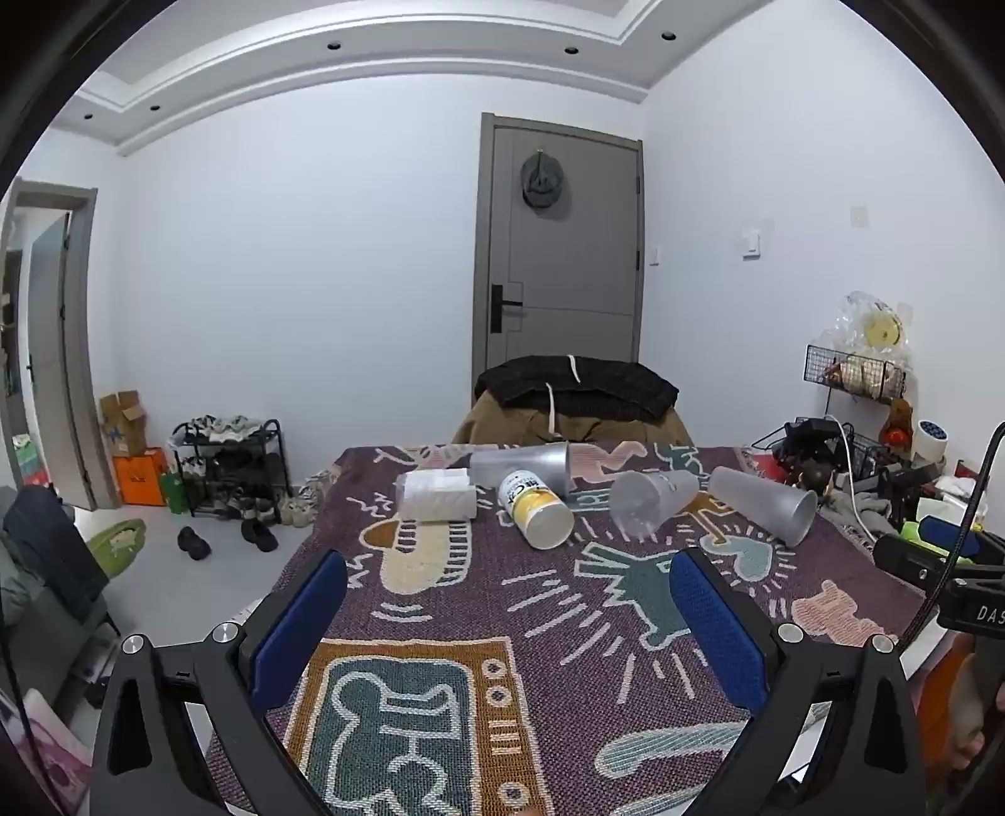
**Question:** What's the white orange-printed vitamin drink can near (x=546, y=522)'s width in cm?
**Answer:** about 5.8cm

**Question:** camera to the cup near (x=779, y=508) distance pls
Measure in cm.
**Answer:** about 43.2cm

